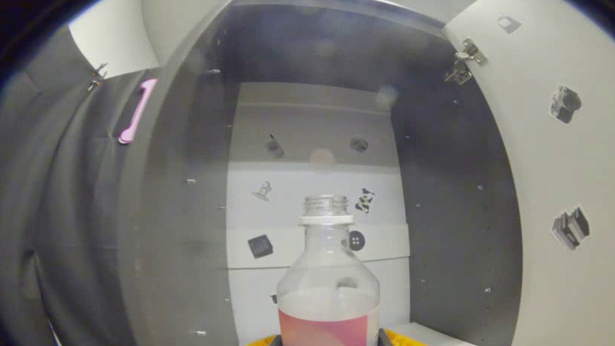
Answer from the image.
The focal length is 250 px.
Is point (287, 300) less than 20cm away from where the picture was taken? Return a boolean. True
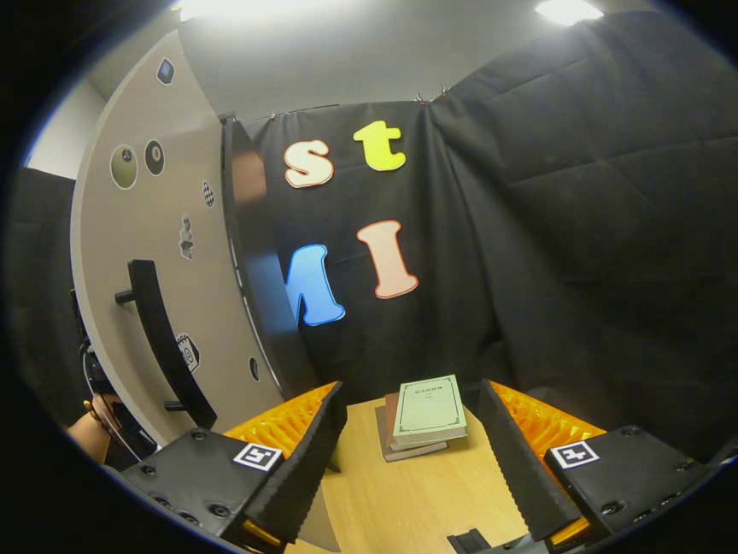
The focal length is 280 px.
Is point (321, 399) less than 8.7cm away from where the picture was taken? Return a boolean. False
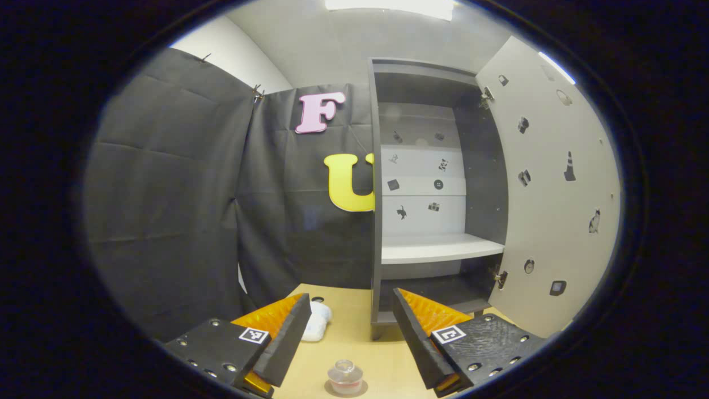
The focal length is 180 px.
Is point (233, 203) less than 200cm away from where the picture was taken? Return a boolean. True
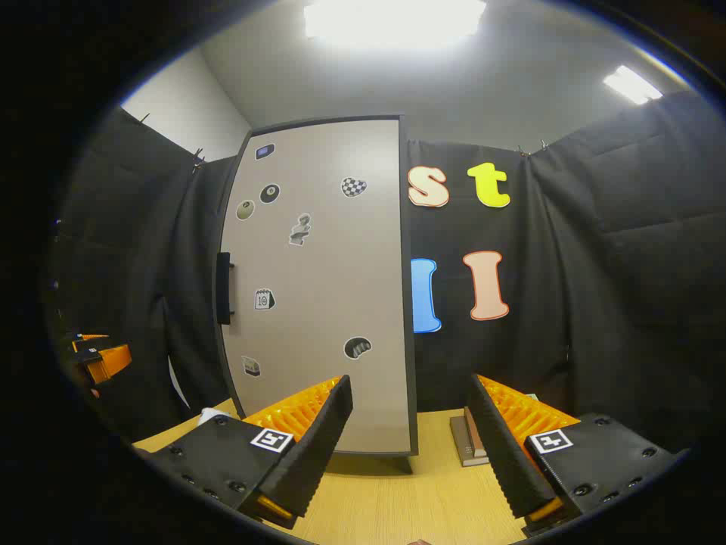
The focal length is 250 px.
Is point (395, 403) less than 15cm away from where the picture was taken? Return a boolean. False
